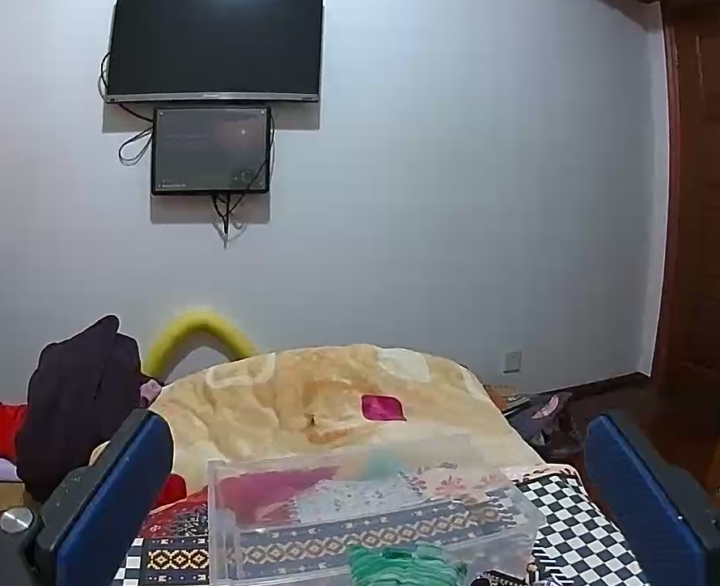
The spot at <684, 533> further away than the spot at <605, 265>? Answer yes or no.
No.
Looking at this photo, what's the depth of the spot at <74, 282> in m? Round it.
~1.5 meters.
How far into the scene is the spot at <116, 414>, counting from the camera in m? Round it.
~0.9 meters.
Which is closer to where the photo was taken from, the spot at <39, 159> or the spot at <644, 332>?
The spot at <39, 159>.
please estimate depth for the spot at <669, 253>
Answer in m. Round it.
~2.1 meters.
How much distance lies between the spot at <605, 265> and the spot at <669, 253>, point to point in m? Round it.
~0.4 meters.
The spot at <116, 414> to the spot at <644, 332>, how far in m? Round it.
~2.5 meters.
